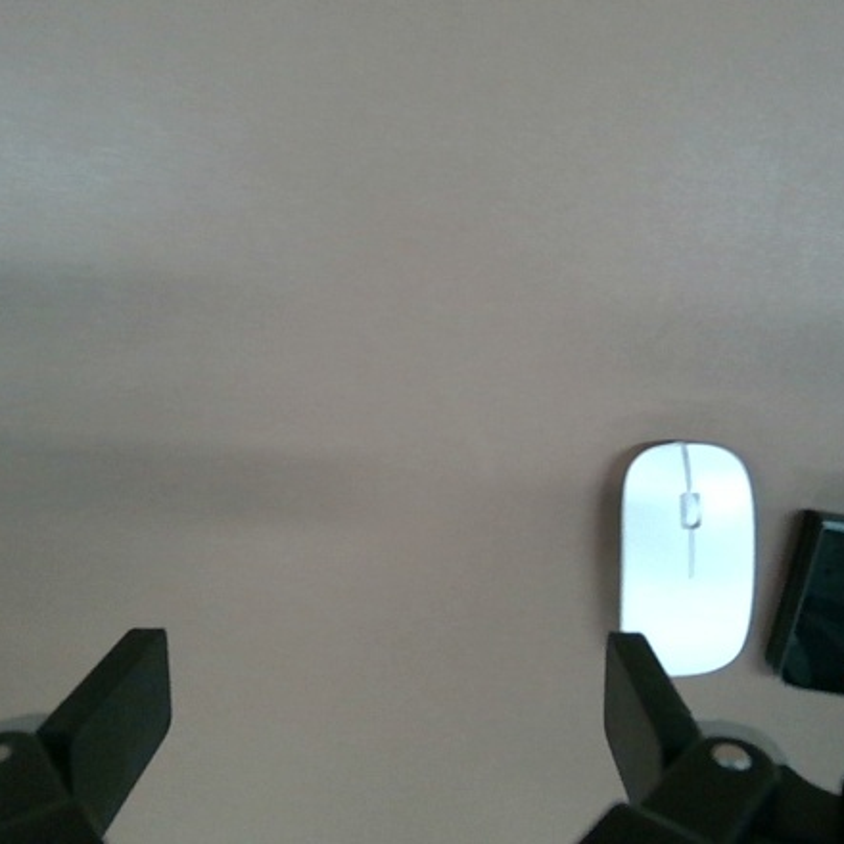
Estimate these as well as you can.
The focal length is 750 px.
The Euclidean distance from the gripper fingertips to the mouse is 20 cm.
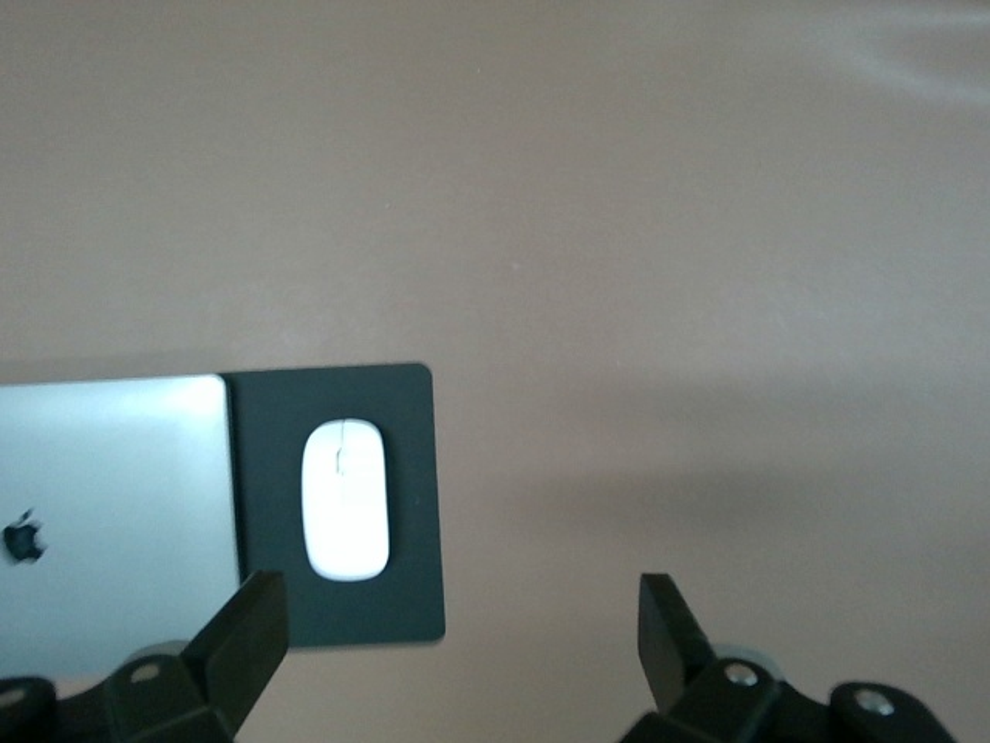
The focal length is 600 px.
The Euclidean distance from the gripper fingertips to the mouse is 28 cm.
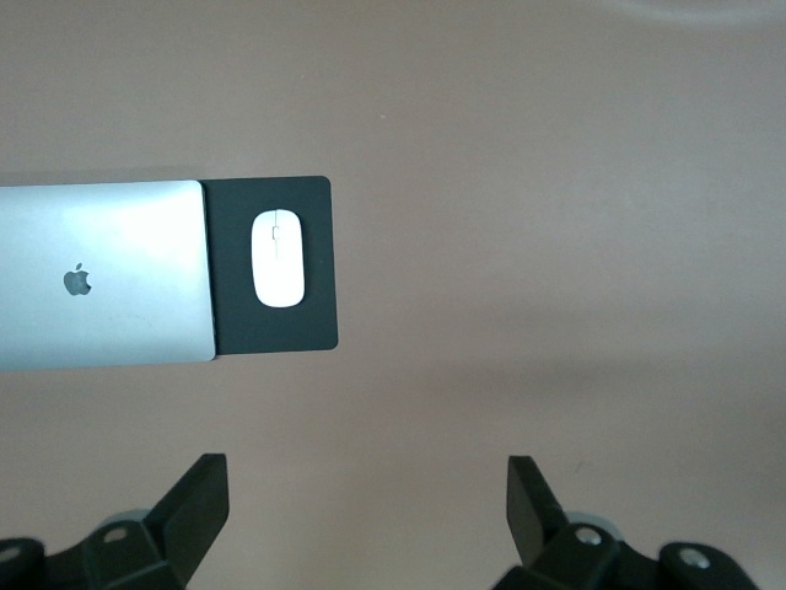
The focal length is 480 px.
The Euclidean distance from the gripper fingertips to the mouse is 43 cm.
